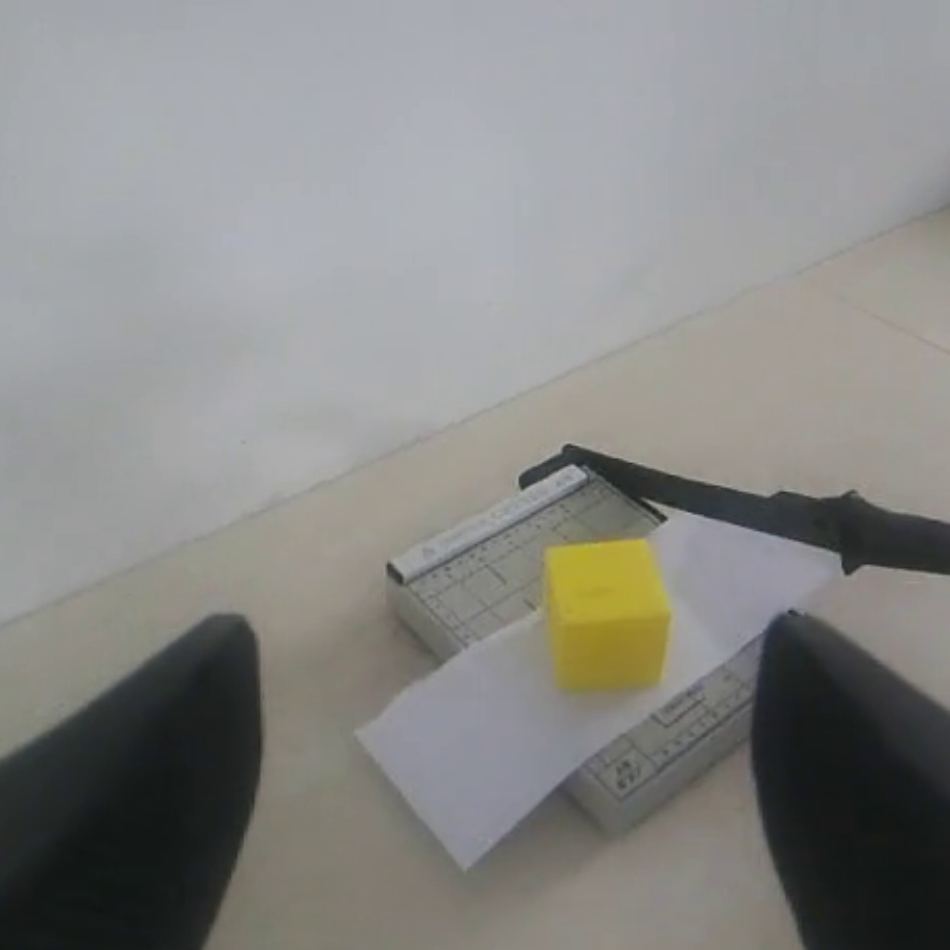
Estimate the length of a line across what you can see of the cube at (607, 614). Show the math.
True span ~ 8.3 cm
Edge pixels: (602, 544), (614, 687)
Apparent span = sqrt((614 - 602)**2 + (687 - 544)**2) = 144 px
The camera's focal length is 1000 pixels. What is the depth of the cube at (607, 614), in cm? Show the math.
Distance = focal length * true span / apparent span = 1000 * 8.3 / 144 = 57.6 cm
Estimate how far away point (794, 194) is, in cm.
96.2
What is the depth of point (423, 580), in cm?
65.1
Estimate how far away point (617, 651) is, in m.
0.567
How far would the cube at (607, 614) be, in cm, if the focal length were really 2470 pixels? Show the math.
Distance = focal length * true span / apparent span = 2470 * 8.3 / 144 = 142.4 cm
